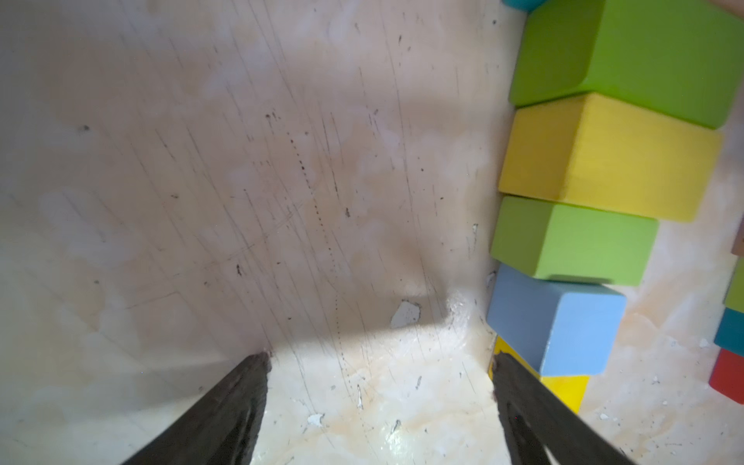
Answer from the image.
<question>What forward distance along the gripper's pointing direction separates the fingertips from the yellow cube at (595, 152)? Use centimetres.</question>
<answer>1.4 centimeters.</answer>
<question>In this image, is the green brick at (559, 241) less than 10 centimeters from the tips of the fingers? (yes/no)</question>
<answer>Yes.</answer>
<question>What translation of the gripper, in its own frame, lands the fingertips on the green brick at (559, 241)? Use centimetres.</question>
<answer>Right: 6.0 centimeters, up: 4.5 centimeters and forward: 1.0 centimeters.</answer>
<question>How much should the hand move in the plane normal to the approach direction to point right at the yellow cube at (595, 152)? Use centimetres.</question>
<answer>Right: 6.4 centimeters and up: 7.1 centimeters.</answer>
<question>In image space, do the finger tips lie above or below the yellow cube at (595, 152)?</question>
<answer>Below.</answer>
